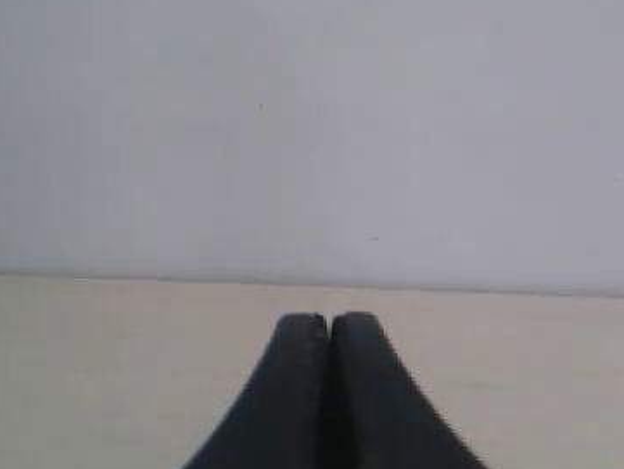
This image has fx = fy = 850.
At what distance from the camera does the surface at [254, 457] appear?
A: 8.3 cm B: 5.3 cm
A: 8.3 cm
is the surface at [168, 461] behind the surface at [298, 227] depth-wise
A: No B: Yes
A: No
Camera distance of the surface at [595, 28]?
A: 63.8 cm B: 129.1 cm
A: 63.8 cm
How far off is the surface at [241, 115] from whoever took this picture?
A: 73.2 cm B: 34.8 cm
A: 73.2 cm
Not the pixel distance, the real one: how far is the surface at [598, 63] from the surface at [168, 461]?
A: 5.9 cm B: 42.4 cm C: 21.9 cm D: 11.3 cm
B: 42.4 cm
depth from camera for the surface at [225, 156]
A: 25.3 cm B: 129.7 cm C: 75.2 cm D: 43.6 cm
C: 75.2 cm
